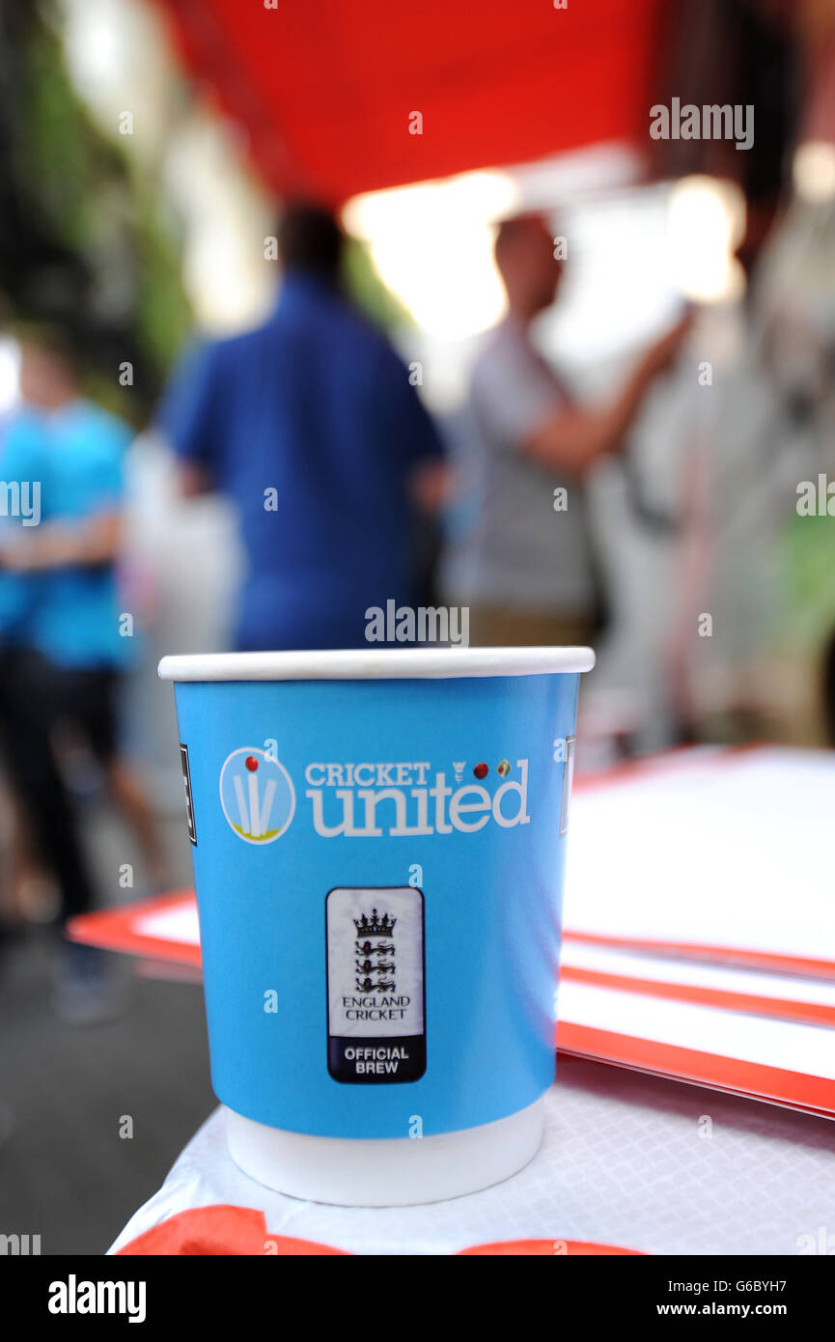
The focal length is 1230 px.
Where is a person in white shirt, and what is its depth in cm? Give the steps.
Position in the image: (536, 461)
Opposite edges: (528, 642), (543, 223)
Size in the image = √((543 − 528)² + (642 − 223)²) = 419 px
True size ≈ 76.7 cm
Distance from the camera = focal length × true size / size in the image = 1230 × 76.7 / 419 = 225.2 cm
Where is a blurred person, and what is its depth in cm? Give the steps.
Position in the image: (310, 453)
Opposite edges: (291, 207), (330, 646)
Size in the image = √((330 − 291)² + (646 − 207)²) = 441 px
True size ≈ 88.8 cm
Distance from the camera = focal length × true size / size in the image = 1230 × 88.8 / 441 = 247.7 cm
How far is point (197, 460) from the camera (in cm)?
251.3
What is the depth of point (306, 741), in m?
0.613
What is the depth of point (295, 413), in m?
2.420
